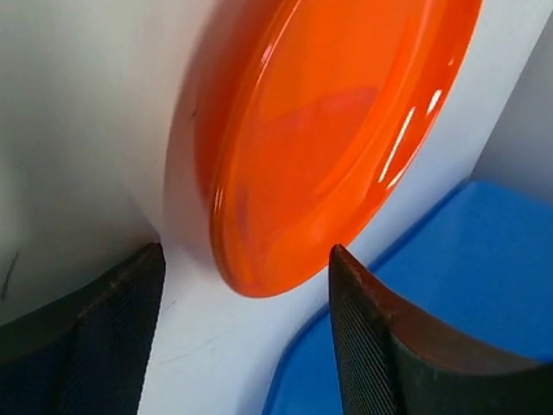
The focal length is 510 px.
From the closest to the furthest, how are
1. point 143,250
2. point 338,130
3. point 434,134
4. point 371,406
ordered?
point 371,406, point 143,250, point 338,130, point 434,134

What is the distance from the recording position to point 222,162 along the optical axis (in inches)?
5.06

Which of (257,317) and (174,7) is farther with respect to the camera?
(257,317)

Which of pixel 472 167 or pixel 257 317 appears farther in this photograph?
pixel 472 167

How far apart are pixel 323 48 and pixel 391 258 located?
0.25m

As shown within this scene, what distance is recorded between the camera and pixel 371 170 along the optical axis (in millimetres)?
225

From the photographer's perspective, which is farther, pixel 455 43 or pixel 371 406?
pixel 455 43

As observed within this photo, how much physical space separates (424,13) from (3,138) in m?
0.16

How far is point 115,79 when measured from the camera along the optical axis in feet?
0.35

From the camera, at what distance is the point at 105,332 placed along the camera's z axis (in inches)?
3.68

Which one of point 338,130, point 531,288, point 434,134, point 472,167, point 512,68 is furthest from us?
point 472,167

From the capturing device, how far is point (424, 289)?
34.5 centimetres

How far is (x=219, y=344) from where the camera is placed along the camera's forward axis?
0.23 metres

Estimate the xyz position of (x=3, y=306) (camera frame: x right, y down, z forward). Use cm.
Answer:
(-6.3, 2.3, 11.5)

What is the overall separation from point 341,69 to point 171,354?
0.12 m

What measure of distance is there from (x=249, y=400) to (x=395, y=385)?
0.26 m

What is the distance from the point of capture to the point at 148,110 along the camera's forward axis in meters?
0.12

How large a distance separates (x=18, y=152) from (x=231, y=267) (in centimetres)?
7.5

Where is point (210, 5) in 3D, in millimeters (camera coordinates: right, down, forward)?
(-16, -47, 118)

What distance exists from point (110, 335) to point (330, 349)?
0.22 m

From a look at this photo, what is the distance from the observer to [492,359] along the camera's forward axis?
0.07 metres

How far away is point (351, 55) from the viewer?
17.2cm

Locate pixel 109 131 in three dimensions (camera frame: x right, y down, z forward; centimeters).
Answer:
(-3.8, -1.7, 11.4)
